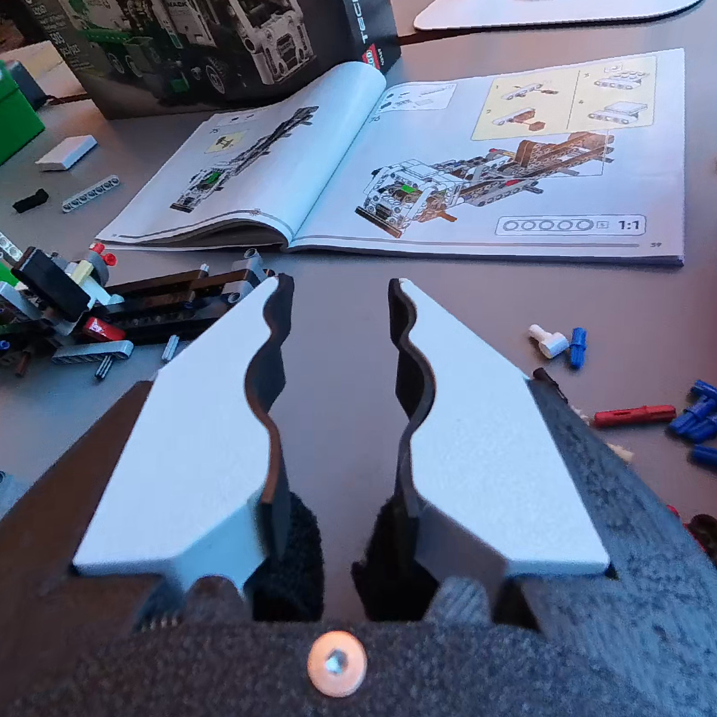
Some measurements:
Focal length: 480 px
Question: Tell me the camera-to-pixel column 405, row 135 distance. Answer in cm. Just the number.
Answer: 31.1

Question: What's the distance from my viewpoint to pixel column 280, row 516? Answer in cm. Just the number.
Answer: 7.8

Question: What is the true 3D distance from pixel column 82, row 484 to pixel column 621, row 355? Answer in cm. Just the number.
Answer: 17.9

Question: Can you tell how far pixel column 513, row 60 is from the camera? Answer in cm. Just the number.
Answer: 33.6

